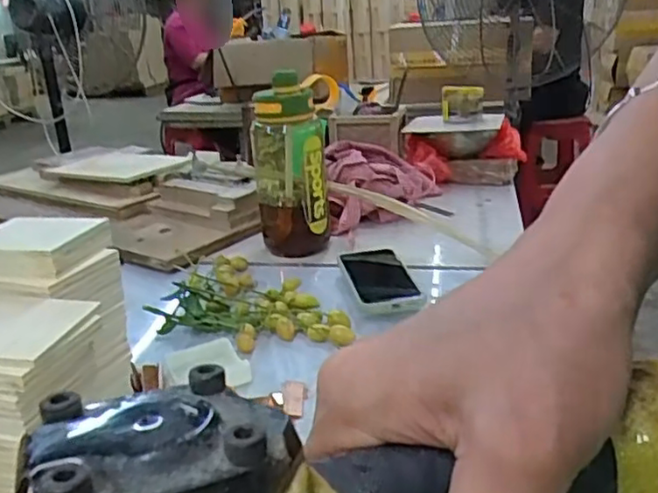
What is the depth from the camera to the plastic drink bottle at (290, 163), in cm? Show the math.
Edges: (286, 70), (293, 257)
Actual span across the view ≈ 27.5 cm
Apparent span = √((293 − 286)² + (257 − 70)²) = 187 px
Focal length ≈ 670 px
Distance = focal length × actual span / apparent span = 670 × 27.5 / 187 = 98.5 cm
